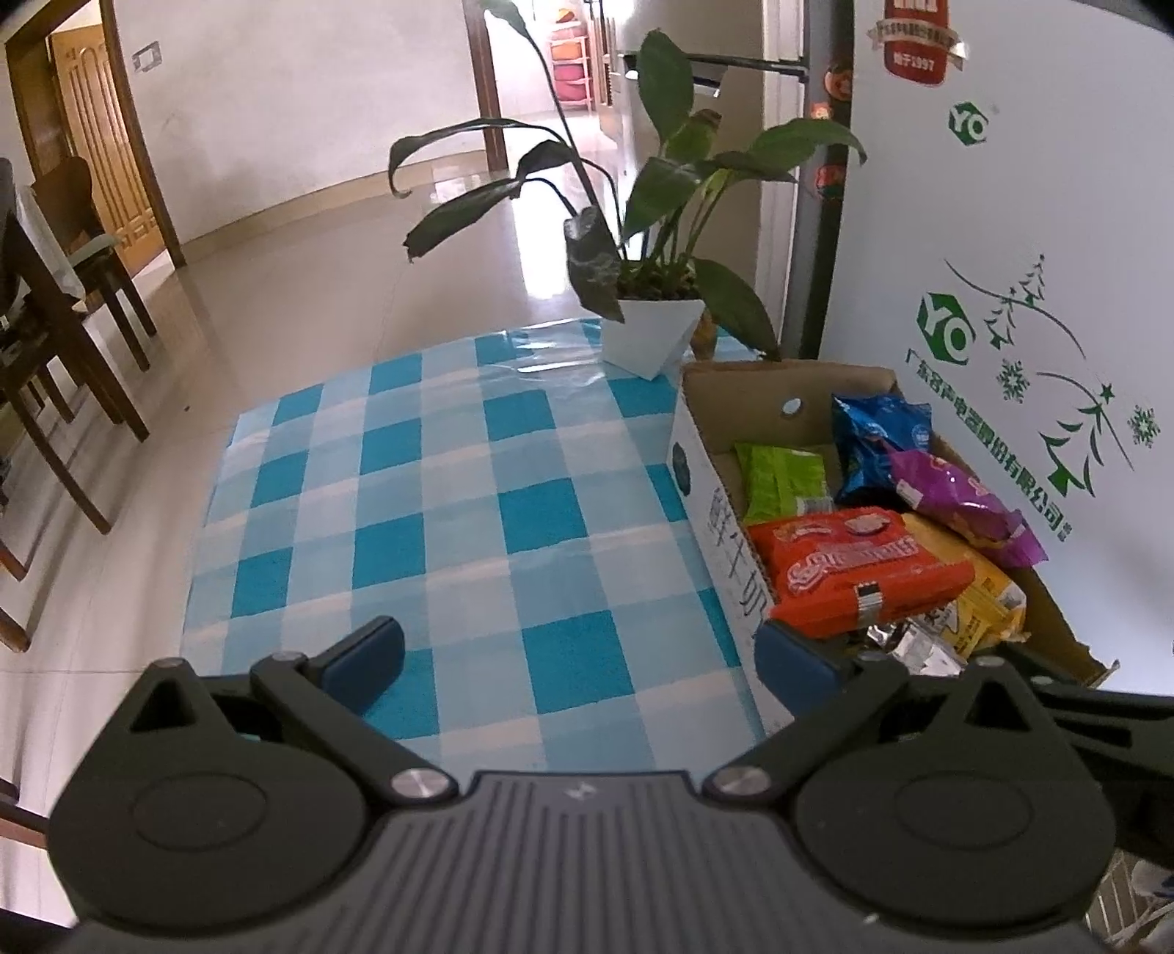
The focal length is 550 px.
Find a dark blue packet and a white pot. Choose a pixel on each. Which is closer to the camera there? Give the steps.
Dark blue packet: pixel (874, 425), depth: about 33.4 cm
White pot: pixel (654, 332), depth: about 44.1 cm
Compare the depths: 33.4 < 44.1
Closer to the camera: dark blue packet
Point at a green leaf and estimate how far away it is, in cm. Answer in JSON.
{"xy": [666, 74], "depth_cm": 35.9}
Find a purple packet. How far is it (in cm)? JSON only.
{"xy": [931, 485], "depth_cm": 28.0}
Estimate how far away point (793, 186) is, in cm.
48.1
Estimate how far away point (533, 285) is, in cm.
130.5
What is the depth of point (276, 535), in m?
0.391
